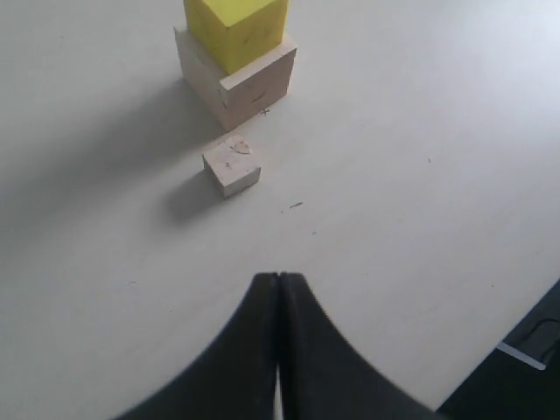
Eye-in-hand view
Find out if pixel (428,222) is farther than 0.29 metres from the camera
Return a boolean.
True
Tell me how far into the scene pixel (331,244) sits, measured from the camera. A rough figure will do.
0.41 metres.
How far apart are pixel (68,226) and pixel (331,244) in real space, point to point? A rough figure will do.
0.24 metres.
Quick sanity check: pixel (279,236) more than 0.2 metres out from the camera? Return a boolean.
True
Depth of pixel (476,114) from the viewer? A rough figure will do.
0.48 metres.
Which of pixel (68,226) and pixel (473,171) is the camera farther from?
Pixel (473,171).
